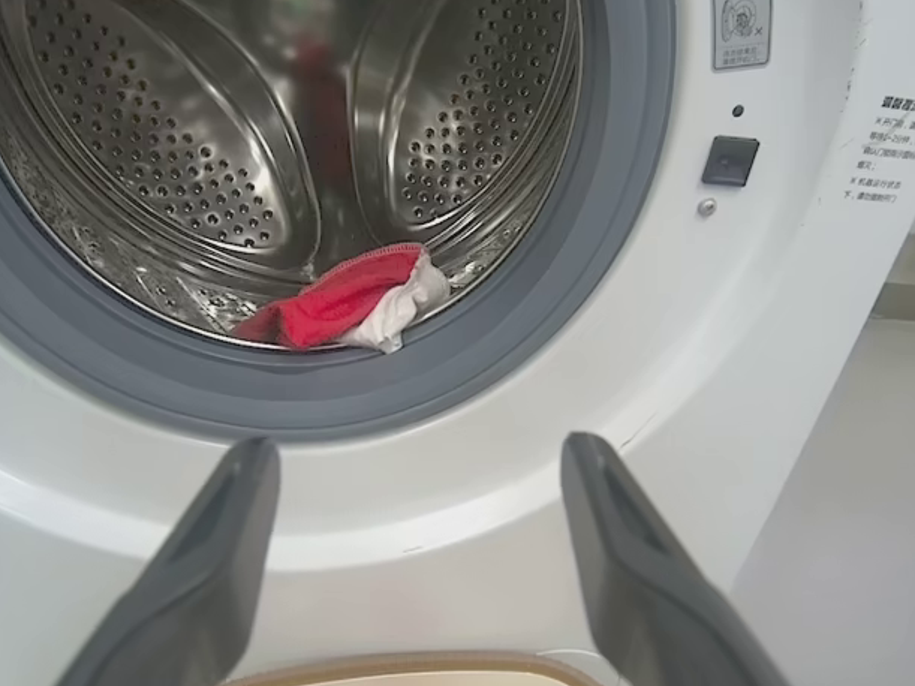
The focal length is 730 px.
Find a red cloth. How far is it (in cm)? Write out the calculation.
Position in the image: (307, 319)
Endpoints: (268, 340), (421, 254)
Span in pixels = √((421 − 268)² + (340 − 254)²) = 176 px
Real span ≈ 11.3 cm
Depth = focal length × real span / span in pixels = 730 × 11.3 / 176 = 46.9 cm
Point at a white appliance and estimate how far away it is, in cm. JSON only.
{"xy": [8, 409], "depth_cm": 37.2}
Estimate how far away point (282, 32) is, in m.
0.617
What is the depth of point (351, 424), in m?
0.404
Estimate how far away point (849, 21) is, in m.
0.297
